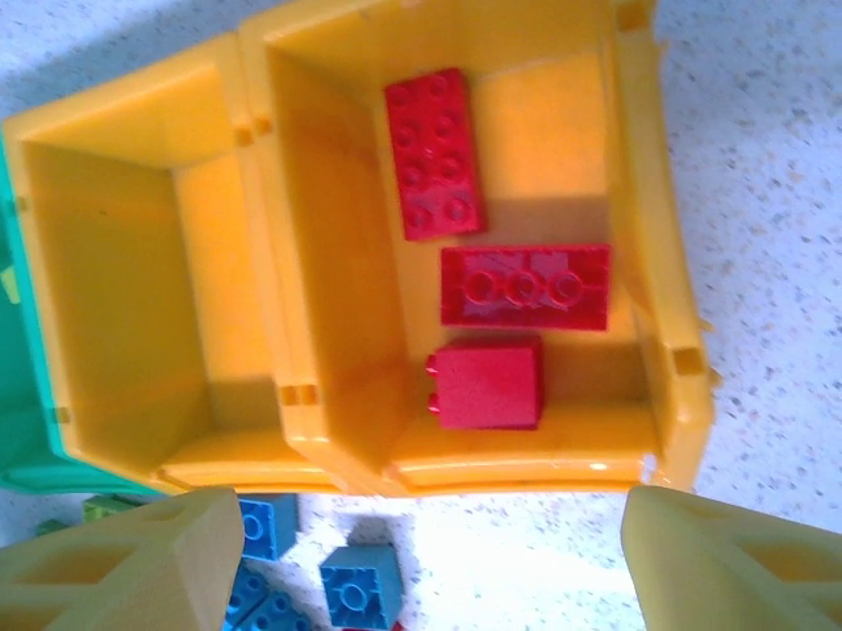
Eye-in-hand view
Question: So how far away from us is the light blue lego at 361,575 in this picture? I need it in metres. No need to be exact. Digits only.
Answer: 0.25

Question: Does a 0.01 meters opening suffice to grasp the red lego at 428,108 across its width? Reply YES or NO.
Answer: NO.

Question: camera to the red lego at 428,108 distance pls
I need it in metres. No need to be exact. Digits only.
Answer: 0.20

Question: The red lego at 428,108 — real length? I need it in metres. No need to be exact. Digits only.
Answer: 0.06

